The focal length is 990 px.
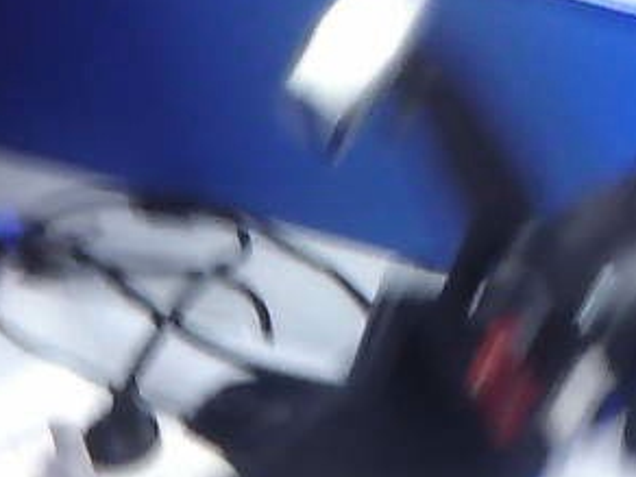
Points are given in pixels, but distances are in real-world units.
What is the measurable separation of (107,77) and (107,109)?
27 millimetres

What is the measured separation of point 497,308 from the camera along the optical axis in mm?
233

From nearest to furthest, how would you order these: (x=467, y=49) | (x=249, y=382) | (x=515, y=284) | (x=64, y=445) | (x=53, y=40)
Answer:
1. (x=515, y=284)
2. (x=64, y=445)
3. (x=249, y=382)
4. (x=467, y=49)
5. (x=53, y=40)

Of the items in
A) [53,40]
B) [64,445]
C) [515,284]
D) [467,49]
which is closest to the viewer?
[515,284]

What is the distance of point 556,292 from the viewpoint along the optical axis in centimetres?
22.5

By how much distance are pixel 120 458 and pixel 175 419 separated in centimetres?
4.9

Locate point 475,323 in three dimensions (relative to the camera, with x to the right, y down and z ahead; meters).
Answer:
(0.038, 0.021, 0.238)

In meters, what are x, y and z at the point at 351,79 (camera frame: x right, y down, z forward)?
(0.009, -0.041, 0.255)

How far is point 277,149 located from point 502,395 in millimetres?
524

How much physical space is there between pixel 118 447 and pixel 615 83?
0.39m

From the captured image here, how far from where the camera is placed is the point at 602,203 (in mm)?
250

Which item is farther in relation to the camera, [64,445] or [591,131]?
[591,131]

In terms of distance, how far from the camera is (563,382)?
22.7 cm

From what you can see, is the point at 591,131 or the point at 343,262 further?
the point at 343,262

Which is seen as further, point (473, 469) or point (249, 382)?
point (249, 382)

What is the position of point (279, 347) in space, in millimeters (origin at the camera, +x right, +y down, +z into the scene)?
(-22, 65, 596)

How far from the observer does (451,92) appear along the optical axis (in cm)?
25.5

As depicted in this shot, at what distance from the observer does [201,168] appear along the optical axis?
773 mm

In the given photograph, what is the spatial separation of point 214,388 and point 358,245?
25.5cm

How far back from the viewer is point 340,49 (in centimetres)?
25.6

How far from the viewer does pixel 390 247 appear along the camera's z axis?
0.76 metres

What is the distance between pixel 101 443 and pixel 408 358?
26.8cm

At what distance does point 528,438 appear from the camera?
234 mm
